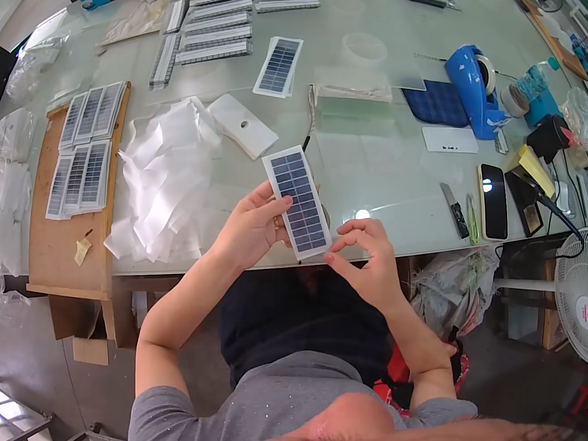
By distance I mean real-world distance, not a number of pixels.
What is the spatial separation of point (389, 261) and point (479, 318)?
0.858 m

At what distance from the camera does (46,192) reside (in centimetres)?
45.7

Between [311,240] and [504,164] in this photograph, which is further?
[504,164]

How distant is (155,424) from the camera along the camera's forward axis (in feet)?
0.609

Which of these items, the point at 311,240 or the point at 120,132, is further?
the point at 120,132

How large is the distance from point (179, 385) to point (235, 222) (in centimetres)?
21.8

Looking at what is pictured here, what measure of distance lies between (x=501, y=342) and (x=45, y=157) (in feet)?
7.390

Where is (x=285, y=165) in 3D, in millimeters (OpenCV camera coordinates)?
(-10, -70, 341)

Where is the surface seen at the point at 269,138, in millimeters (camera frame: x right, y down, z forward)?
(-41, -146, 470)

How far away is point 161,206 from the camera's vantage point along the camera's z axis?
16.15 inches

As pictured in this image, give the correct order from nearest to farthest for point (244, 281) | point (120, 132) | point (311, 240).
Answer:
point (311, 240), point (120, 132), point (244, 281)

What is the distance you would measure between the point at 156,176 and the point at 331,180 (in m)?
0.306

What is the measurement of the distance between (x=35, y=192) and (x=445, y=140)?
0.982 meters

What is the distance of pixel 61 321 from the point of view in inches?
32.08

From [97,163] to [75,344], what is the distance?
103.0 centimetres

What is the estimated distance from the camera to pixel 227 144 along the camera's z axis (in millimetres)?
484

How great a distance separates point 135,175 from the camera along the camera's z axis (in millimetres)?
420

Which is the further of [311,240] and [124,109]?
[124,109]

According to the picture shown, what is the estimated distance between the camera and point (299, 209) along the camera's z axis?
353mm

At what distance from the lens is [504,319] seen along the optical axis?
1181 millimetres

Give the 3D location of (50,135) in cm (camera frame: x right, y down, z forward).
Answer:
(-65.1, -25.0, 49.6)

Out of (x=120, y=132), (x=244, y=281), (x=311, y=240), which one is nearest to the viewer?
(x=311, y=240)

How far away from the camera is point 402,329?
0.358m
